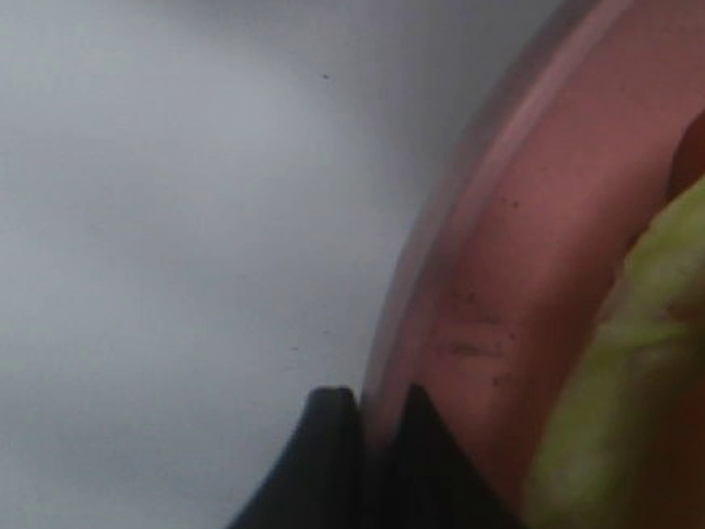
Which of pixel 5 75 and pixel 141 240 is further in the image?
pixel 141 240

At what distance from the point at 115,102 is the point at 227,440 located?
112mm

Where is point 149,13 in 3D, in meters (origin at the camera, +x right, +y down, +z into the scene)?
(-0.053, -0.066, 0.212)

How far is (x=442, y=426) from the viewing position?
4.07 inches

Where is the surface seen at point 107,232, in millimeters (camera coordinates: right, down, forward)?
(-69, -9, 230)

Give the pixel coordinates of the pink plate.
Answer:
(524,238)

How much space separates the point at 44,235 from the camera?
0.226 meters

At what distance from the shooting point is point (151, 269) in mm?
236

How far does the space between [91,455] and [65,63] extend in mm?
119

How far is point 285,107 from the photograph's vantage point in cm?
22.8

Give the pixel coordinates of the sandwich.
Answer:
(686, 416)

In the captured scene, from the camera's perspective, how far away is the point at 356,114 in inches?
9.20

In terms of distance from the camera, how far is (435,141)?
0.242 metres

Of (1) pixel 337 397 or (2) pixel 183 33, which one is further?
(2) pixel 183 33

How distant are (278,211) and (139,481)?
0.098m

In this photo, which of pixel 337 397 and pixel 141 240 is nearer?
pixel 337 397

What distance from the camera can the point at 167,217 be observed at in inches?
9.14

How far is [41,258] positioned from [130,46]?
6.4cm

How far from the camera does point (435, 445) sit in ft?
0.321
